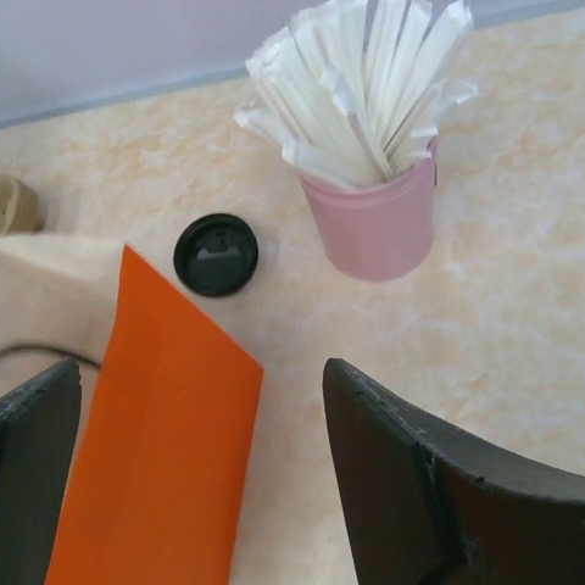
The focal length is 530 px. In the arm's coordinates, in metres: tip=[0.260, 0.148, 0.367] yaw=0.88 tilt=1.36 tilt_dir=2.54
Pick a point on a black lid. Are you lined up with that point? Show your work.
Black lid: pixel (217, 246)
Spot straight below the gripper: (356, 499)
Error right in the image: about -0.116 m
Error up in the image: about 0.260 m
Image right, in the arm's axes = (cos(yaw), sin(yaw)) = (cos(0.88), sin(0.88)) = (0.637, 0.771)
Image up, in the arm's axes = (-sin(yaw), cos(yaw)) = (-0.771, 0.637)
Move = error right * image right + error up * image up = -0.116 * (0.637, 0.771) + 0.260 * (-0.771, 0.637) = (-0.274, 0.076) m
Goal = tip + move = (0.260, 0.148) + (-0.274, 0.076) = (-0.014, 0.224) m
Length of the move = sqrt((-0.274)^2 + 0.076^2) = 0.284 m
Lined up (within 0.02 m)? 0.284 >= 0.02, so no
